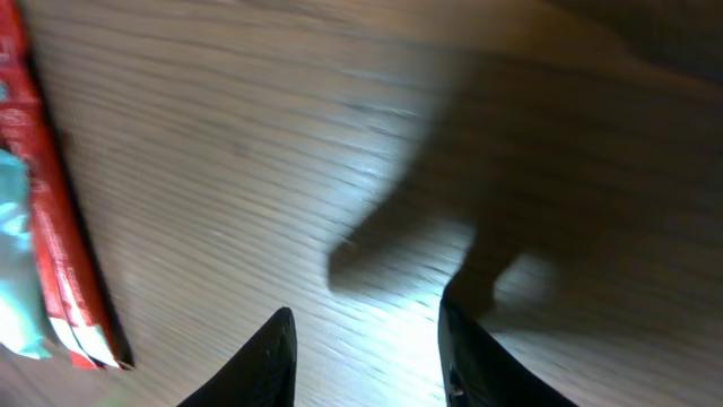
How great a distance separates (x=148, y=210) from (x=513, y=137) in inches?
4.65

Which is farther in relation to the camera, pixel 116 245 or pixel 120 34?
pixel 116 245

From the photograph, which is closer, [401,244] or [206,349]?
[401,244]

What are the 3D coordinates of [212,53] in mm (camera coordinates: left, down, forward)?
(38, -39, 95)

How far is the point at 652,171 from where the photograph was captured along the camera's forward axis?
0.222 feet

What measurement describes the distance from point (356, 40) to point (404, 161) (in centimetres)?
2.9

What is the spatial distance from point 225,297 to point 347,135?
7.7 cm

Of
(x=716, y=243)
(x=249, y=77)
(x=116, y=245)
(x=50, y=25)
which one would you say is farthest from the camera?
(x=116, y=245)

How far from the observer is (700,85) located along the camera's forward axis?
0.061 metres

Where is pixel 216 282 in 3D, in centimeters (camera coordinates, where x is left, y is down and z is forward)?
(4.9, 2.8, 12.7)

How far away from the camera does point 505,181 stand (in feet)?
0.257

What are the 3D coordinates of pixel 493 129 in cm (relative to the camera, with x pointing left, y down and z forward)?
(-2.8, -1.5, 7.6)

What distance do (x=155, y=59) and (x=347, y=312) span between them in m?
0.091

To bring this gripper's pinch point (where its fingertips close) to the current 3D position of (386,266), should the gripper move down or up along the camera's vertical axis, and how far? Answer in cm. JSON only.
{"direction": "up", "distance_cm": 1.8}

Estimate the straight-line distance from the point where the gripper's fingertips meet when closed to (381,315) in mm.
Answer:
12

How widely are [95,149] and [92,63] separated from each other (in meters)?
0.030

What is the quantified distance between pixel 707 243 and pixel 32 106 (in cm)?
18.7

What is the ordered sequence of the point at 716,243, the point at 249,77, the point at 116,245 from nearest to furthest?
the point at 716,243 → the point at 249,77 → the point at 116,245

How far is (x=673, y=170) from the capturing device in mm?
66

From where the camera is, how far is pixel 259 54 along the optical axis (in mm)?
90

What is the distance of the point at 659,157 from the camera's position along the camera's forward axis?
6.7 cm

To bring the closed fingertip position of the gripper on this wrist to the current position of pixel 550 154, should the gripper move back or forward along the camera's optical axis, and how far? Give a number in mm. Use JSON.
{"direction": "back", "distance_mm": 22}

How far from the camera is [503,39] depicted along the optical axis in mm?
69

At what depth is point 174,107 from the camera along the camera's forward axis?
106 millimetres

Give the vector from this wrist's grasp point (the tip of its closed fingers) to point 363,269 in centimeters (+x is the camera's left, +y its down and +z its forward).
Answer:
(-0.2, -1.6, 0.6)

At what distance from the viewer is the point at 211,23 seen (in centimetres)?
9.2

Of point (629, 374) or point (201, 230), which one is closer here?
point (629, 374)
